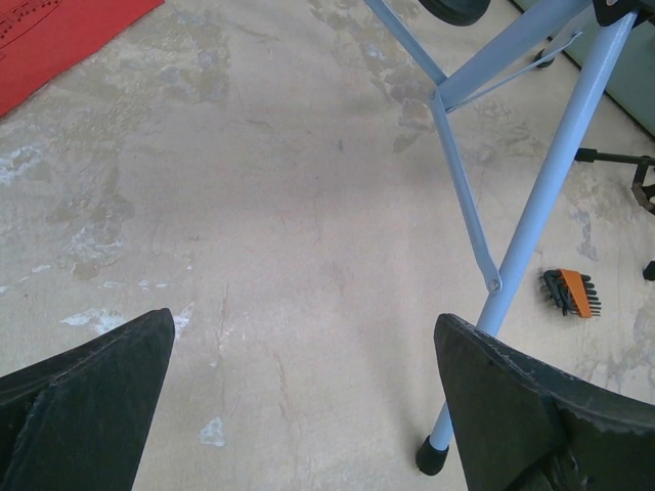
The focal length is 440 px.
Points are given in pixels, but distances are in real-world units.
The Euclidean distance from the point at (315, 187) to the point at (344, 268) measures 6.7 centimetres.
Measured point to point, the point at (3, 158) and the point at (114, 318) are 11.6 centimetres apart.
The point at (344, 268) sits 34.1 centimetres from the camera.
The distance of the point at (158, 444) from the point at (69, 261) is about 12.1 centimetres.
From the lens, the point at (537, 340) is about 41.1 centimetres away.
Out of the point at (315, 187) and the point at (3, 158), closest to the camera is the point at (3, 158).
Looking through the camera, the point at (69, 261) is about 26.2 centimetres away.
